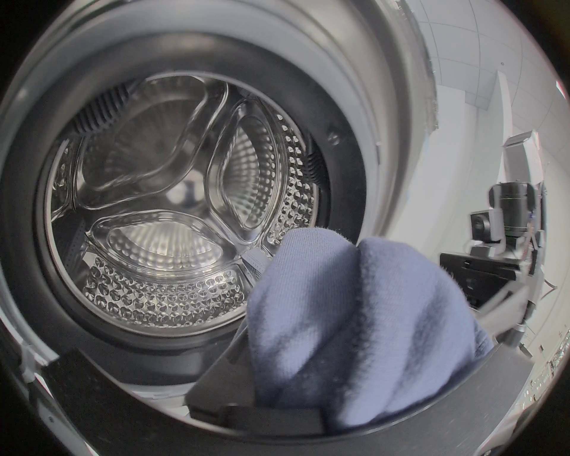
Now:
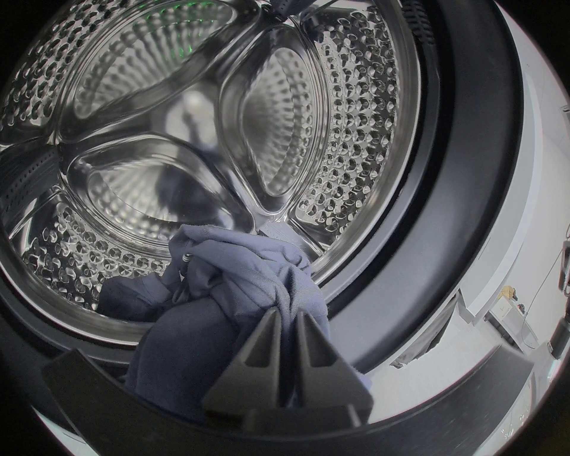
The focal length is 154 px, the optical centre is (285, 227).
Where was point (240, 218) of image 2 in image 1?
[227, 249]
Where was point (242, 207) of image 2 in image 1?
[227, 241]
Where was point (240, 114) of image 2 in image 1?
[219, 183]
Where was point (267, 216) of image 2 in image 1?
[246, 244]
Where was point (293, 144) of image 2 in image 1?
[260, 191]
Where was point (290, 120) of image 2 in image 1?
[257, 174]
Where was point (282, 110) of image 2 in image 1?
[250, 169]
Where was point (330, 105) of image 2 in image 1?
[286, 161]
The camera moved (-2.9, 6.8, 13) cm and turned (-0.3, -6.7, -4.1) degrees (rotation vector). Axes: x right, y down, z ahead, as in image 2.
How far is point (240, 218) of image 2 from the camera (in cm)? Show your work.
In image 1: (227, 249)
Lens distortion: small
With the camera's turn undone = (227, 249) rotated by (0.3, 6.7, 4.1) degrees = (245, 244)
Disparity in y = 244 - 218 = 26 px
Pixels from centre = 244 - 227 = 17 px
Depth = (focal length · move down - pixels from centre · move ahead) / disparity = (154 · 6.8 - 17 · 13) / 26 = (1047.2 - 221) / 26 = 826.2 / 26 = 31.8 cm
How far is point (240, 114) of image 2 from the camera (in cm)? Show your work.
In image 1: (219, 183)
Lens distortion: too large to triangulate
Estimated depth ≈ 20.0 cm
